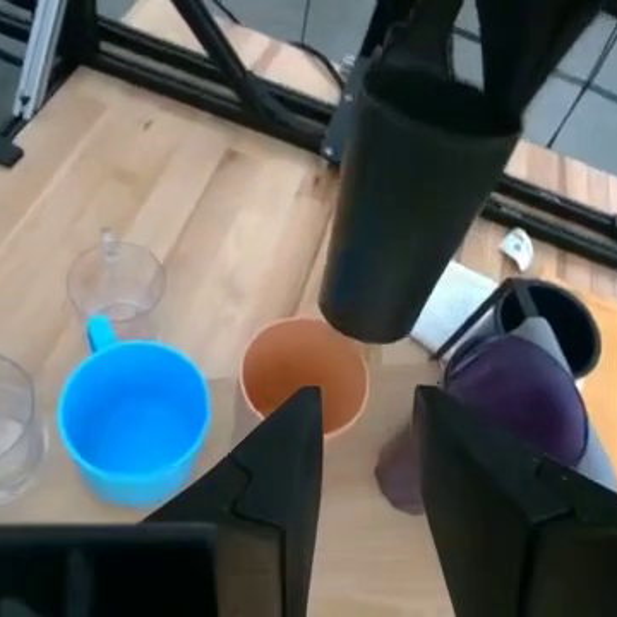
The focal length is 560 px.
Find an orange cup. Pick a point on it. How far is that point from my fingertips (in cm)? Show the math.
Where the fingertips would meet: at (377, 407), depth ≈ 10.9 cm
Orange cup: at (299, 353), depth ≈ 36.7 cm
Ahead = object depth − fingertip depth = 36.7 − 10.9 = 25.8 cm
Right of the fingertips ≈ -2.6 cm
Down from the fingertips ≈ 0.9 cm
Total distance = √(ahead² + right² + down²) = √(25.8² + (-2.6)² + 0.9²) = 25.9 cm
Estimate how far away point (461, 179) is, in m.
0.237
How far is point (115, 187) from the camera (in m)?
0.571
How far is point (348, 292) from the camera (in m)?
0.296
